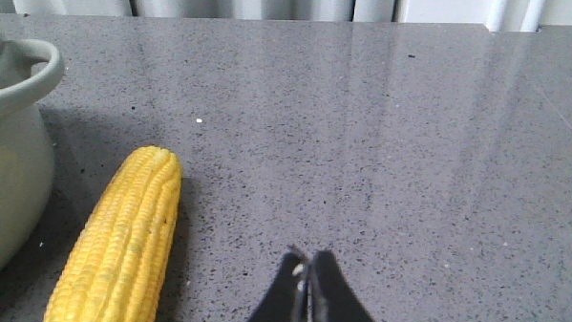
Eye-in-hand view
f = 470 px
Where does the bright yellow corn cob seen at 100,312 sit laterally compared with the fingertips?
Answer:
9.6 cm to the left
Along the approach direction, how far is the bright yellow corn cob seen at 100,312 past the fingertips?
Answer:
8.2 cm
